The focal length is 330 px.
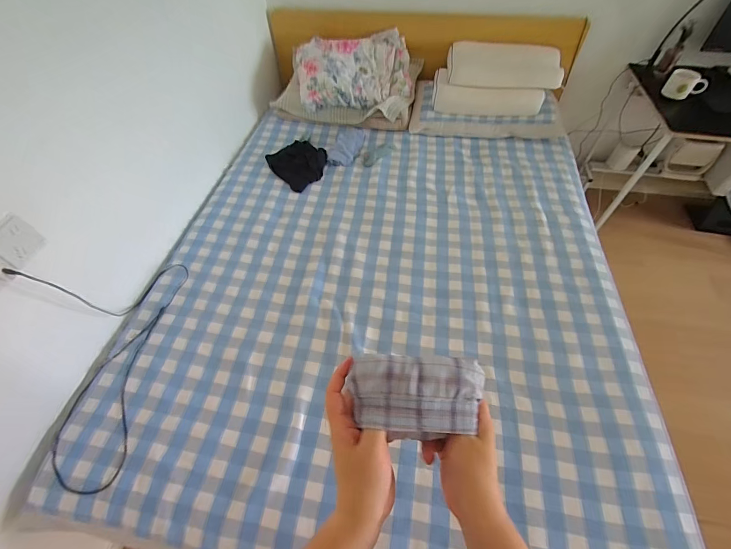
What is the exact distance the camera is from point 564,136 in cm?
149.9

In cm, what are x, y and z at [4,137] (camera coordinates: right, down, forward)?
(-92.5, -35.0, 85.1)

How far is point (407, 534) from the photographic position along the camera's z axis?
695 millimetres

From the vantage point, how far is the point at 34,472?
2.573ft

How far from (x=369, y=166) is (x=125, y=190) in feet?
3.09

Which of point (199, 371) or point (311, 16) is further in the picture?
point (311, 16)

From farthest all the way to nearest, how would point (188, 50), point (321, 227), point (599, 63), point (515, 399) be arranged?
point (599, 63), point (188, 50), point (321, 227), point (515, 399)

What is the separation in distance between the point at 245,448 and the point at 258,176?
104.2 centimetres

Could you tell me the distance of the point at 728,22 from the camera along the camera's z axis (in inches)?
56.99

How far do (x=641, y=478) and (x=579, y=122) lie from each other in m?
1.73

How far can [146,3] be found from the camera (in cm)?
117.0

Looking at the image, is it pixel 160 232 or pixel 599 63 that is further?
pixel 599 63

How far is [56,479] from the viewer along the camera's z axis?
2.468ft

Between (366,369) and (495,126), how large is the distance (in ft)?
5.08

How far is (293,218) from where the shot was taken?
1262 mm

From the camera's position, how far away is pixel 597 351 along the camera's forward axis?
0.92 metres

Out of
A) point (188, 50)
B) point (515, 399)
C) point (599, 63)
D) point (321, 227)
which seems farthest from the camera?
point (599, 63)

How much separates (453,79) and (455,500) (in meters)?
1.61

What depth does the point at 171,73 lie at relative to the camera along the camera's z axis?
4.382 ft

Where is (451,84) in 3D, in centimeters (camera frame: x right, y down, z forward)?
(38.4, -85.2, 148.4)

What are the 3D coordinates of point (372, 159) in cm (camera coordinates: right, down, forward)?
(3.2, -50.0, 144.3)

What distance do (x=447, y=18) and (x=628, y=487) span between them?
1989 millimetres
